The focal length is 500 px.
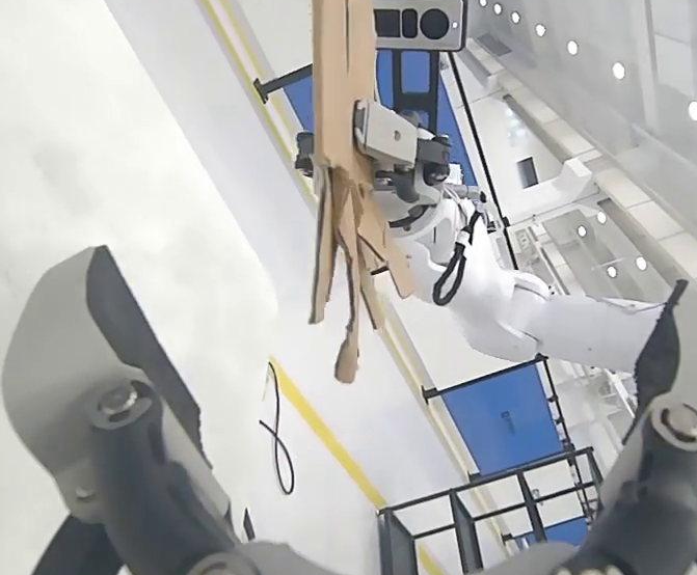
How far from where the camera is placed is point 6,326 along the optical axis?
12.71 inches

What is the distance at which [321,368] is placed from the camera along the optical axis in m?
2.510

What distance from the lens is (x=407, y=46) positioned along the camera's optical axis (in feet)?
0.977

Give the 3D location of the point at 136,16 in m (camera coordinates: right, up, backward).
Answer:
(-0.819, 1.047, -1.935)

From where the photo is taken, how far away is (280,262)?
2.496 meters

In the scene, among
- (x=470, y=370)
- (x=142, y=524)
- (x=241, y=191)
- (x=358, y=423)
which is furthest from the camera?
(x=470, y=370)

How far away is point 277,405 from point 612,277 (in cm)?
507.4

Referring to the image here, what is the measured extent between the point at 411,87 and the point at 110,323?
0.299m

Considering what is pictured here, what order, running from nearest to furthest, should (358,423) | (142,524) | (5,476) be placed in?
1. (142,524)
2. (5,476)
3. (358,423)

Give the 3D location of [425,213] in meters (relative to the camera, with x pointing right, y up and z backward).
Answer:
(0.050, 0.048, -0.320)

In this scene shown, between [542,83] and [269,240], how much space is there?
18.157 feet

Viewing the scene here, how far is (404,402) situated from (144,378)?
3798mm

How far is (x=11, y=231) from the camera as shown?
0.347 metres

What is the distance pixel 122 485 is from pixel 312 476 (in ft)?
6.864

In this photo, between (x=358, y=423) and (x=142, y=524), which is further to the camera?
(x=358, y=423)

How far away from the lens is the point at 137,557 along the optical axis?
7.3 centimetres

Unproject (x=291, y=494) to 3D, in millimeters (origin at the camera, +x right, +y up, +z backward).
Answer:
(-202, -740, -1843)

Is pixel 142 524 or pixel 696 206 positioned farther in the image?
pixel 696 206

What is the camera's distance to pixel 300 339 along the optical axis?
2.426 meters

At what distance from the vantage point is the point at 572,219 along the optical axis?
19.640 feet

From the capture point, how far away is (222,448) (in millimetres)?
508

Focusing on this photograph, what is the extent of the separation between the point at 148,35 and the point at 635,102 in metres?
5.333

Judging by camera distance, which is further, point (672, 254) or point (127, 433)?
point (672, 254)
